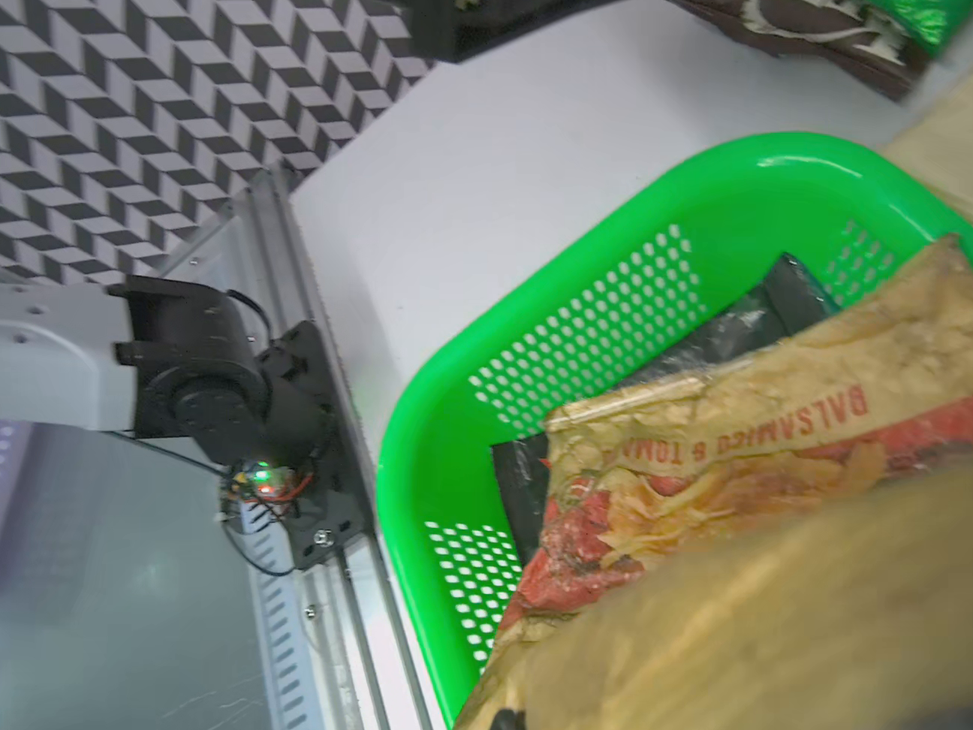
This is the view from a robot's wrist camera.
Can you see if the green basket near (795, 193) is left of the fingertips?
no
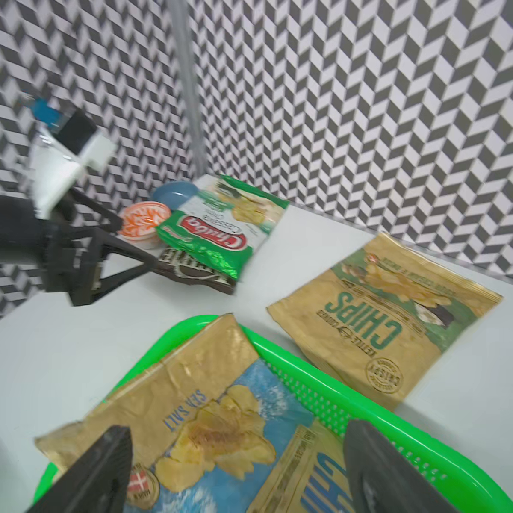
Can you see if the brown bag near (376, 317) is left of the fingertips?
no
